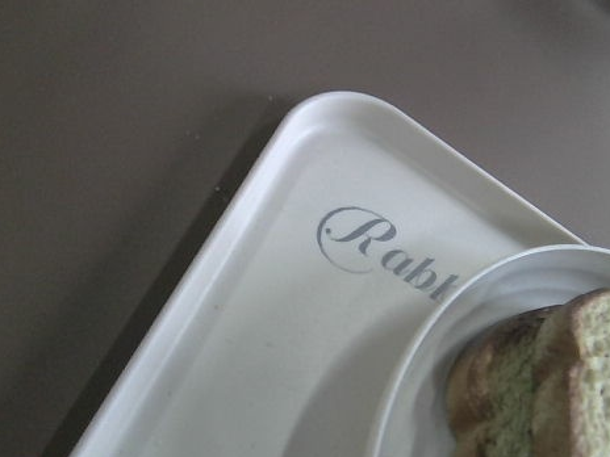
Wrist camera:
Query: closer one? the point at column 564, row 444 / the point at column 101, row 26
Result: the point at column 564, row 444
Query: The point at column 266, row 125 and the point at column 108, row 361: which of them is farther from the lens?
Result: the point at column 266, row 125
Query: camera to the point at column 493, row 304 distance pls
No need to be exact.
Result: approx. 21 centimetres
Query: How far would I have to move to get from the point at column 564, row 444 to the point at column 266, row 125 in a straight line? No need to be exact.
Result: approx. 14 centimetres
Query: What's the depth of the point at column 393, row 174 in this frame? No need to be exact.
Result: approx. 23 centimetres
